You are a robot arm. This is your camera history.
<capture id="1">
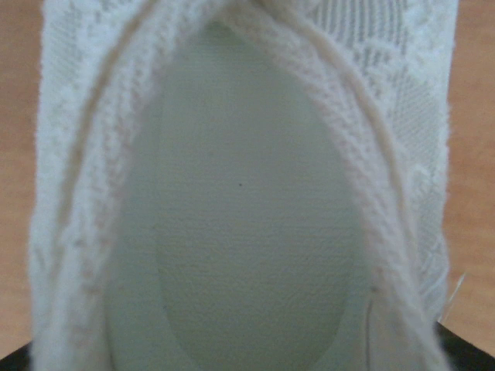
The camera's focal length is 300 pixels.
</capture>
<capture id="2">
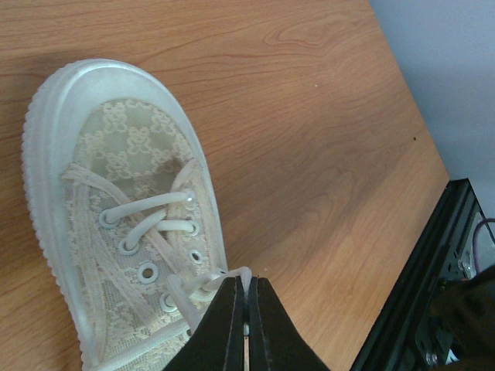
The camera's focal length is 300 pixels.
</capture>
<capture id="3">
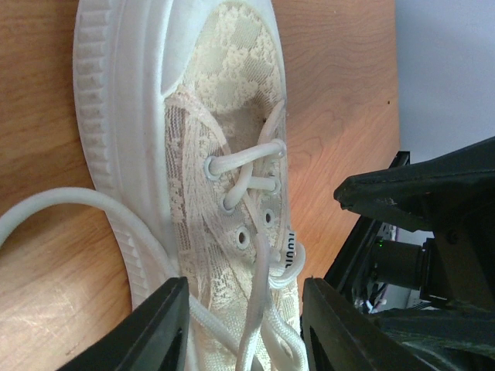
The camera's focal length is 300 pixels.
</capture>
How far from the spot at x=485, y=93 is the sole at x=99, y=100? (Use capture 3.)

65.8 cm

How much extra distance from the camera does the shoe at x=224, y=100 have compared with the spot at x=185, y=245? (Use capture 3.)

3.1 cm

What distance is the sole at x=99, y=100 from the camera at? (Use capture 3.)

10.2 cm

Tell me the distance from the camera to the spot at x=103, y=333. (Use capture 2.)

13.1 cm

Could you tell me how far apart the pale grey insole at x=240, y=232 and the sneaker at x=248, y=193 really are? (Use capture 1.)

1.2 cm

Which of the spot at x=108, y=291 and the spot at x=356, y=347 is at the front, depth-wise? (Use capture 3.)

the spot at x=356, y=347

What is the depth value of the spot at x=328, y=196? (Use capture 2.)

32.3 cm

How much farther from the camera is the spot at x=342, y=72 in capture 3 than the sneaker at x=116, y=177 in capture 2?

18.4 cm

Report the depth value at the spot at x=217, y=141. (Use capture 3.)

11.0 cm

